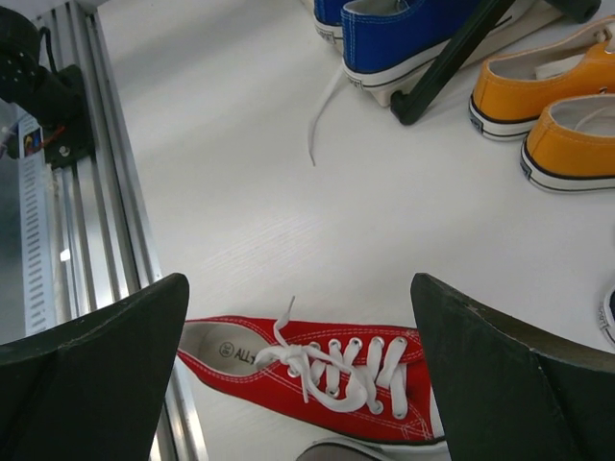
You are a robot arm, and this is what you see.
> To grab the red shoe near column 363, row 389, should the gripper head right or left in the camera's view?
right
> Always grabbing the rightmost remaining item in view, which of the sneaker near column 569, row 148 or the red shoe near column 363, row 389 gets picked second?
the red shoe
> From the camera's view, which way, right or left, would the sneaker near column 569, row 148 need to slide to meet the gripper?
left
